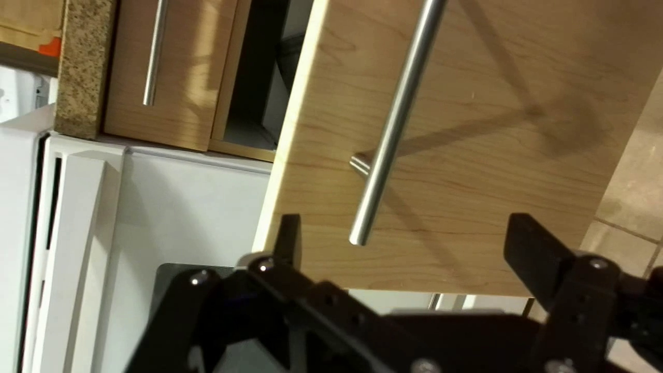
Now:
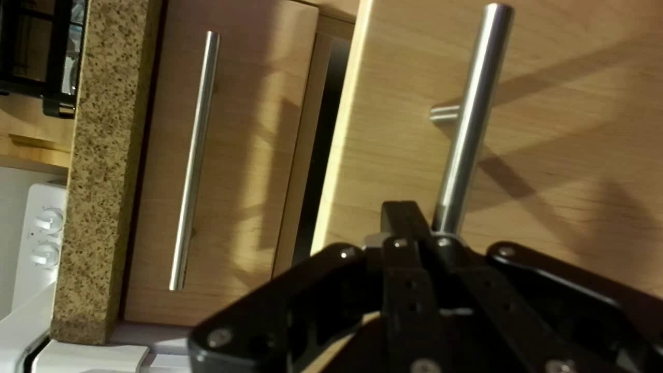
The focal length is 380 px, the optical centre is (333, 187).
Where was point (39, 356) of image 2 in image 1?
[50, 138]
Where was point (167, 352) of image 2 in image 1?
[142, 152]
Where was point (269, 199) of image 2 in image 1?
[214, 51]
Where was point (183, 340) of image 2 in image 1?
[151, 148]
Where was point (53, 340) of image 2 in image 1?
[56, 132]
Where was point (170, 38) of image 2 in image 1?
out of view
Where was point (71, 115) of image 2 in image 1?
out of view
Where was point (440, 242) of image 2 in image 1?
on the gripper
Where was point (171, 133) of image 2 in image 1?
out of view
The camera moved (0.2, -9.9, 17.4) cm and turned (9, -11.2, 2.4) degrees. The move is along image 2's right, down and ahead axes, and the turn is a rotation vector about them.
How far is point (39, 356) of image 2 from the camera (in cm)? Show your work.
Same point in image 1: (50, 138)
Lens distortion: small
Corrected for the turn = (50, 138) rotated by (-9, 11.2, -2.4) degrees = (153, 209)
Disparity in y = 209 − 356 = -147 px
Pixels from centre = 209 − 187 = 22 px
Depth = (focal length × move down − pixels from centre × move ahead) ÷ disparity = (380 × (-9.9) − 22 × 17.4) ÷ (-147) = (-3762 − 382.8) ÷ (-147) = -4144.8 ÷ (-147) = 28.2 cm
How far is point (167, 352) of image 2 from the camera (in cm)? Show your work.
Same point in image 1: (142, 152)
Lens distortion: small
Corrected for the turn = (142, 152) rotated by (-9, 11.2, -2.4) degrees = (228, 218)
Disparity in y = 218 − 352 = -134 px
Pixels from centre = 218 − 187 = 31 px
Depth = (focal length × move down − pixels from centre × move ahead) ÷ disparity = (380 × (-9.9) − 31 × 17.4) ÷ (-134) = (-3762 − 539.4) ÷ (-134) = -4301.4 ÷ (-134) = 32.1 cm
